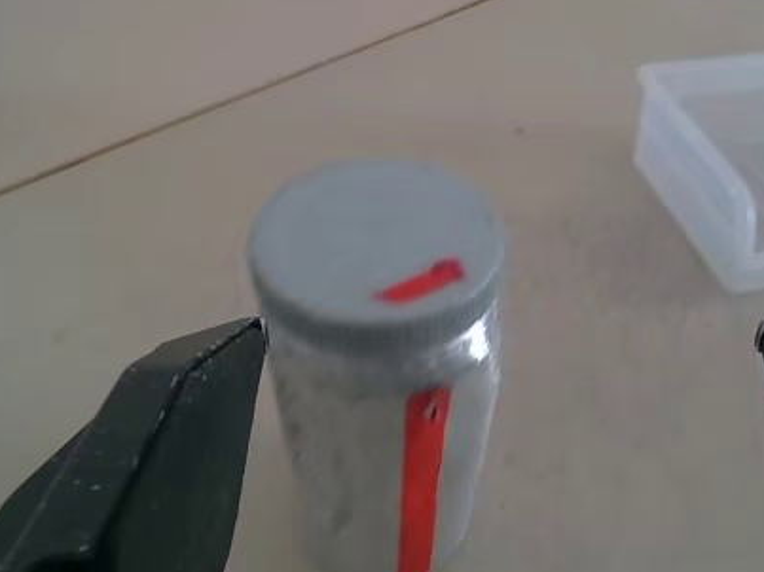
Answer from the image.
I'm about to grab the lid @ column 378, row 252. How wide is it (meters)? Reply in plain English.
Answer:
Side to side, the width of the lid @ column 378, row 252 is about 0.046 meters.
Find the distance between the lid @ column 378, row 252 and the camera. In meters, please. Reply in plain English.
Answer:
The lid @ column 378, row 252 appears at a camera distance of 0.135 meters.
